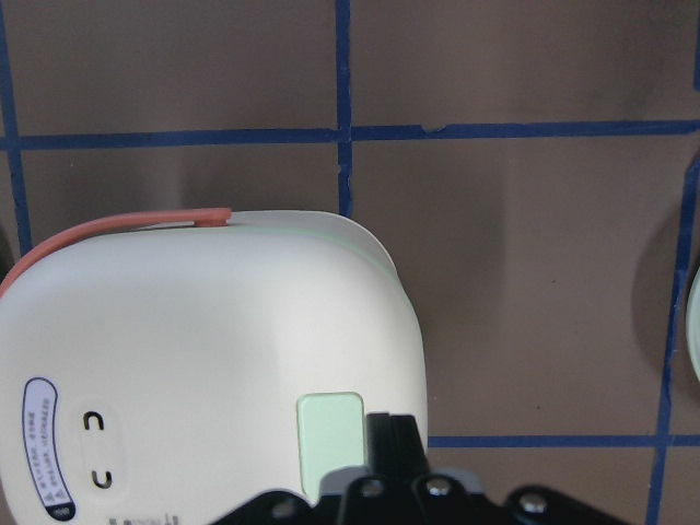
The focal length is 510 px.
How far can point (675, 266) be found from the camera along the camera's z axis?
36.2 centimetres

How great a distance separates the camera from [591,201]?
0.356 m

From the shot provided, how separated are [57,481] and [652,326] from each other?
1.244 ft

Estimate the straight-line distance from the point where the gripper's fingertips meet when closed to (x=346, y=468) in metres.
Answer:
0.035

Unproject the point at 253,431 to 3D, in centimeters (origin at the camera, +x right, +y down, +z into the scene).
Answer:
(-4.0, 6.6, 19.3)

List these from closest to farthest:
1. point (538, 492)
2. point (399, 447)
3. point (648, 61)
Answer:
point (538, 492) < point (399, 447) < point (648, 61)

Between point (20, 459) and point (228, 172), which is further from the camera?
point (228, 172)

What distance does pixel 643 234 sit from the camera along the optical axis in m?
0.359

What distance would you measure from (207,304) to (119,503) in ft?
0.281

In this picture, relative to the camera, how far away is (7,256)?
1.246 feet

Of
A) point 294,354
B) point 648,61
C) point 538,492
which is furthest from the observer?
point 648,61

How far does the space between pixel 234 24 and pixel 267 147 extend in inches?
3.31

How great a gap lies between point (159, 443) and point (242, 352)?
0.159 feet

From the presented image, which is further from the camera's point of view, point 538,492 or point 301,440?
point 301,440

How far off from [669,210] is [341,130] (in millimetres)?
238

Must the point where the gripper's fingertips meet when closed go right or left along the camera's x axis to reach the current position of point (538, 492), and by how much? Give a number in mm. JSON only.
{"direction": "right", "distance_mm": 28}

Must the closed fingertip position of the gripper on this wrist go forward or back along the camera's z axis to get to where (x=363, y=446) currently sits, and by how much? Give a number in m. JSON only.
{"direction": "forward", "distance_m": 0.033}

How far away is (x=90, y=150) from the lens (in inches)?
14.29

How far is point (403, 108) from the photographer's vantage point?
348 millimetres

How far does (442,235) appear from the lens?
36.3cm

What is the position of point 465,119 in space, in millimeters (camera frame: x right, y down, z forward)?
(75, -96, 348)

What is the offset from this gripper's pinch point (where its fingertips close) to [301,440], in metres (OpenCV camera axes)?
(-0.032, 0.009, 0.032)

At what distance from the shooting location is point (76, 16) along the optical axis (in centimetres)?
34.5

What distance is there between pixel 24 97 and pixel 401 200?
279 millimetres

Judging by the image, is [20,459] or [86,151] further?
[86,151]

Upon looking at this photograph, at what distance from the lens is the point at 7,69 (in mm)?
354

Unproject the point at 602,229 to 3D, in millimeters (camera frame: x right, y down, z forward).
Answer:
(174, -21, 359)
